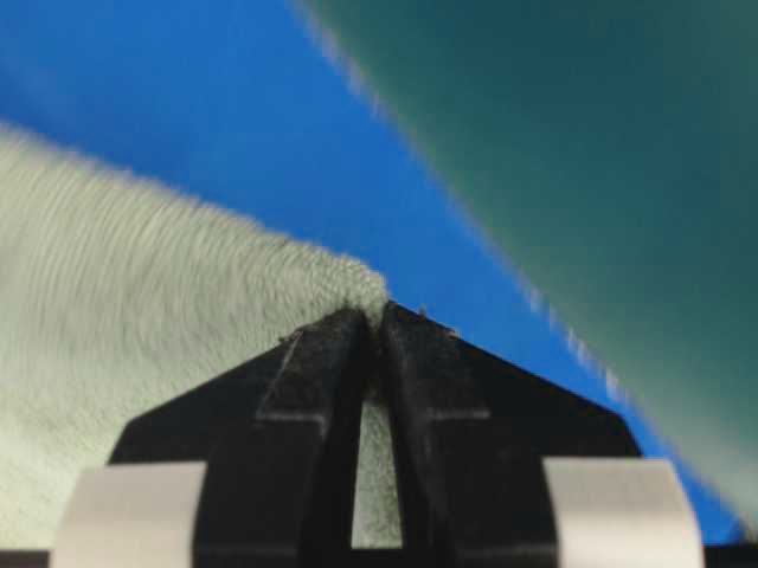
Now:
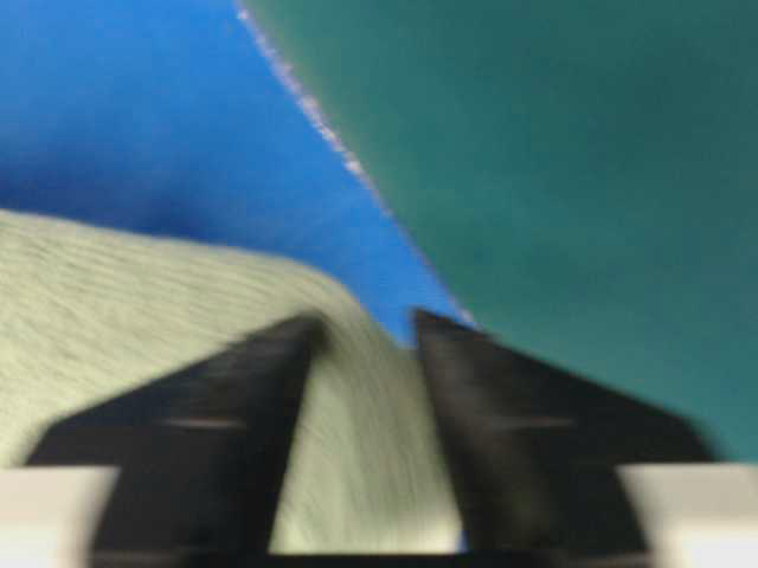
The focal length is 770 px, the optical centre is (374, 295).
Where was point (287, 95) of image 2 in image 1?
[319, 58]
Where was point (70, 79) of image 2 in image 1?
[195, 49]
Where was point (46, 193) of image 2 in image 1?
[185, 113]
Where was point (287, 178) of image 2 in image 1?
[322, 105]
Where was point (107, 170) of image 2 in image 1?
[218, 100]
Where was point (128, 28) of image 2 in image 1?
[226, 22]
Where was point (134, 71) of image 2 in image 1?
[231, 45]
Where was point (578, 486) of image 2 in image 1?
on the gripper
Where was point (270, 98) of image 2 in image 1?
[309, 60]
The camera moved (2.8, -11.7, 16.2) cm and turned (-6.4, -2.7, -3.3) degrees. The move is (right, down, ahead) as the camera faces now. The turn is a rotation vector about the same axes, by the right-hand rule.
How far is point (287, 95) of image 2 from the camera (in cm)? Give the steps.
In image 1: (319, 58)
Lens distortion: small
Without the rotation = (319, 58) rotated by (6.4, 2.7, 3.3) degrees = (371, -41)
Parallax in y = -41 - 95 = -136 px
Pixels from centre = -41 - 295 = -336 px
Depth = (focal length * move down - pixels from centre * move ahead) / parallax = (770 * (-11.7) - (-336) * 16.2) / (-136) = (-9009 - (-5443.2)) / (-136) = -3565.8 / (-136) = 26.2 cm
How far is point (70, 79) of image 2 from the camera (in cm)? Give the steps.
In image 1: (195, 49)
Lens distortion: small
Without the rotation = (195, 49) rotated by (6.4, 2.7, 3.3) degrees = (243, -56)
Parallax in x = 243 - 70 = 173 px
Pixels from centre = 243 - 374 = -131 px
Depth = (focal length * move right - pixels from centre * move ahead) / parallax = (770 * 2.8 - (-131) * 16.2) / 173 = (2156 - (-2122.2)) / 173 = 4278.2 / 173 = 24.7 cm
